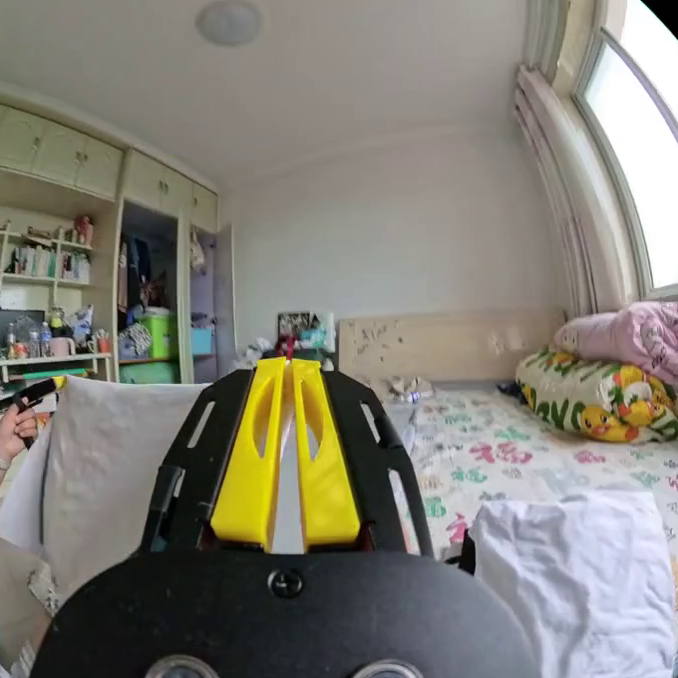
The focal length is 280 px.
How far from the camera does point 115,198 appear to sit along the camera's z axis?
7.248 feet

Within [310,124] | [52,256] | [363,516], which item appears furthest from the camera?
[310,124]

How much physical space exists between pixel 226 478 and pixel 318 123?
12.007 feet

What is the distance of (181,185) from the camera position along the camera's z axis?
301.8 centimetres

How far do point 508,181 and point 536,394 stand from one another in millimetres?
2429

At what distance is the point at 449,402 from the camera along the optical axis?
7.147 ft

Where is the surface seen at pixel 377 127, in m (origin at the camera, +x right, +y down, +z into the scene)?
(0.548, -2.474, 2.815)

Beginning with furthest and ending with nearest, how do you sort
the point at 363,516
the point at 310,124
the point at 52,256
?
the point at 310,124 → the point at 52,256 → the point at 363,516

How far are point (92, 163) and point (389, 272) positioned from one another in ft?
11.522

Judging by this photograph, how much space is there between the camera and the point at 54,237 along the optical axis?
192.4 cm

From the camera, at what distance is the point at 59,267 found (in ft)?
6.412

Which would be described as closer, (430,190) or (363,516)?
(363,516)

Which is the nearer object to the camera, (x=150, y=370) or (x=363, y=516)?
(x=363, y=516)

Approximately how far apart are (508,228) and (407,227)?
3.747 ft

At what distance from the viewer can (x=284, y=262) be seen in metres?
3.419

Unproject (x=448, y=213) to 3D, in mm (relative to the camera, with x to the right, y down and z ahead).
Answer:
(1244, -1381, 2902)

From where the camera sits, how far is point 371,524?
0.057m

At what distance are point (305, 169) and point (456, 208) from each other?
193.9cm

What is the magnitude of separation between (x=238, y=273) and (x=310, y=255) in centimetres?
104.0

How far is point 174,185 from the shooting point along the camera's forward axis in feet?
9.561

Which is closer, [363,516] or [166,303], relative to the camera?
[363,516]

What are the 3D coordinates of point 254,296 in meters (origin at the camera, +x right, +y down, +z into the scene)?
(-1.079, -0.564, 3.517)

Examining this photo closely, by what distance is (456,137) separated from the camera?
9.205 feet
